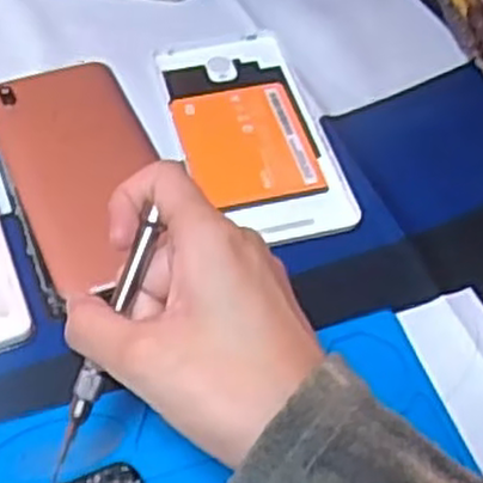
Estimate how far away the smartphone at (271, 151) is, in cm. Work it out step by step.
Edges: (207, 45), (299, 240)
True size across the view ≈ 11.5 cm
Size in pixels = √((299 − 207)² + (240 − 45)²) = 216 px
Focal length ≈ 890 px
Depth = focal length × true size ÷ size in pixels = 890 × 11.5 ÷ 216 = 47.4 cm
